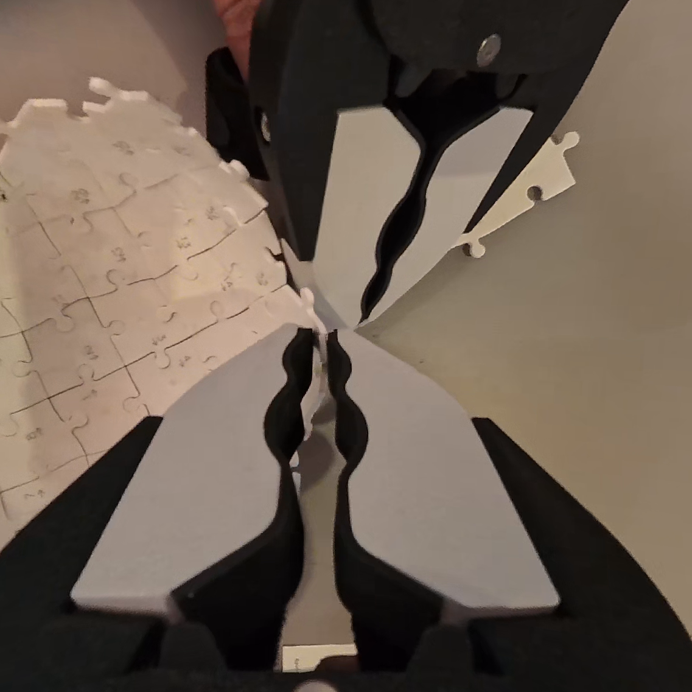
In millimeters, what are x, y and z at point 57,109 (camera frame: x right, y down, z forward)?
(-72, -59, 123)

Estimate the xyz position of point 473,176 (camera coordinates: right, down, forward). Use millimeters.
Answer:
(35, -47, 142)

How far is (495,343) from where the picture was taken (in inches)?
8.02

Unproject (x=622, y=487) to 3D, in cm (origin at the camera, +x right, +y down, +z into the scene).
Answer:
(11.9, 6.2, 21.4)

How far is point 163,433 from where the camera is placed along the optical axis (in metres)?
0.087

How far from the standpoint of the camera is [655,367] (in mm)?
212

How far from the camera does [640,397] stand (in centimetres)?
21.2

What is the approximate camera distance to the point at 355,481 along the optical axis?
0.261 feet

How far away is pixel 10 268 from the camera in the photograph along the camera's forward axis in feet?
0.483

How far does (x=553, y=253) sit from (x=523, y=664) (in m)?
0.176

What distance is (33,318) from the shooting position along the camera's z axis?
15.6 centimetres

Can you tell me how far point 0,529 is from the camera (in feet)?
0.445

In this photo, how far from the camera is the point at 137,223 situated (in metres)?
0.154
